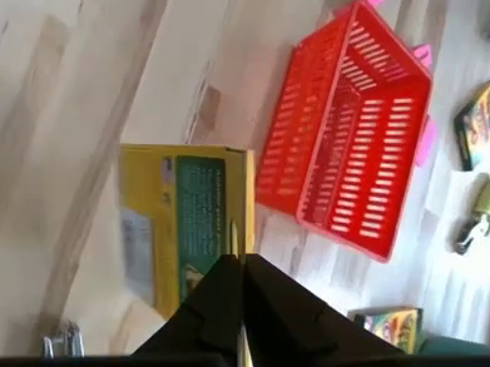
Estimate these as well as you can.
Q1. How far away from the viewer does the red basket sit, in inches?
A1. 13.2 inches

Q2. What's the depth to the yellow cardboard crayon box, in inches?
A2. 5.3 inches

Q3. The yellow cardboard crayon box located at column 184, row 182 is how far from the red basket located at column 338, row 155, in inches?
A3. 9.2 inches

Q4. How long is the red basket, measured along its longest visible side, in inches?
A4. 6.4 inches

